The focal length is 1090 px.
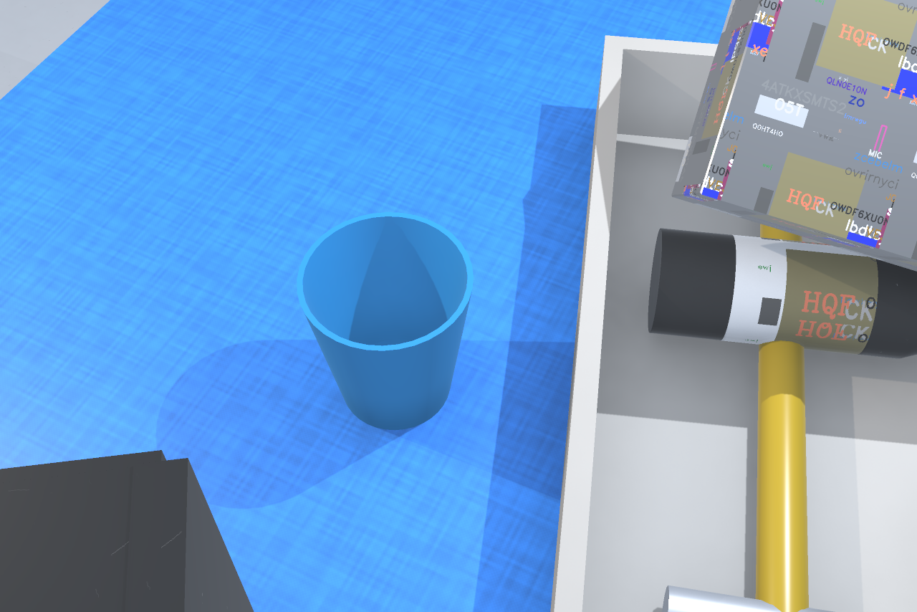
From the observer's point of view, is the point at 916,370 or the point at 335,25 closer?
the point at 916,370

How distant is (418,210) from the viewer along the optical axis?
2.295 ft

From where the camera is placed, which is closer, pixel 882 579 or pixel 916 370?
pixel 882 579

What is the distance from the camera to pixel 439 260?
576mm

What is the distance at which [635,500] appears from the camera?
571 mm

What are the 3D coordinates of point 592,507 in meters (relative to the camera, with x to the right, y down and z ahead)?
(0.070, 0.105, 0.568)

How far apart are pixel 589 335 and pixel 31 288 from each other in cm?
34.8

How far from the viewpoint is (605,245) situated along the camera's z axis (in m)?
0.58

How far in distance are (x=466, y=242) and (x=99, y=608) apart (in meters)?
0.45

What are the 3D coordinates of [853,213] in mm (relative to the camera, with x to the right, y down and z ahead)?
(188, -44, 519)

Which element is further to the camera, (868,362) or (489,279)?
(489,279)

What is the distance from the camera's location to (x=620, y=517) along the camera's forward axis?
0.56m

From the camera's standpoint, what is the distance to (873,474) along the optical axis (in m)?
0.58

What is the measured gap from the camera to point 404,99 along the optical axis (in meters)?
0.76

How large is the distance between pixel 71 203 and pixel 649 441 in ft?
1.31

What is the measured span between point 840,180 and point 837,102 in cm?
3.7

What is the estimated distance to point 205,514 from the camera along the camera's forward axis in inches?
11.48
